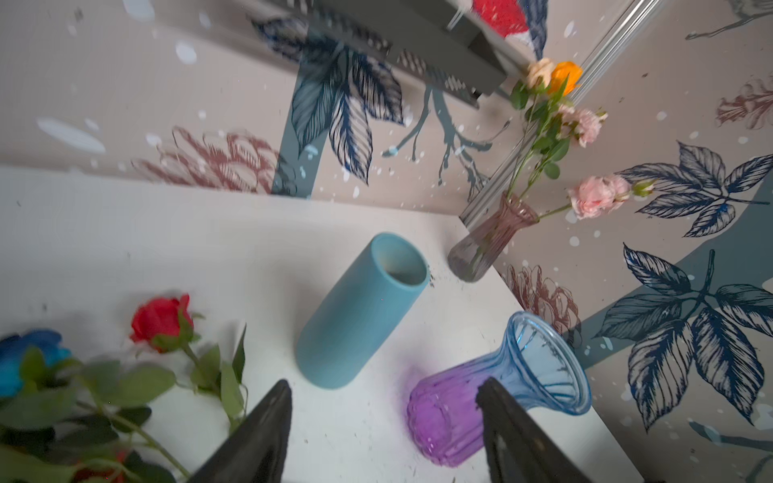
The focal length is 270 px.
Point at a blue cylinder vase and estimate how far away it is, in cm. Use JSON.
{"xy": [368, 300], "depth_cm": 26.6}
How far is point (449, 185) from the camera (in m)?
0.824
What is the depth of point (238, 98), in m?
0.445
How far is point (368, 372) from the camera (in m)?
0.418
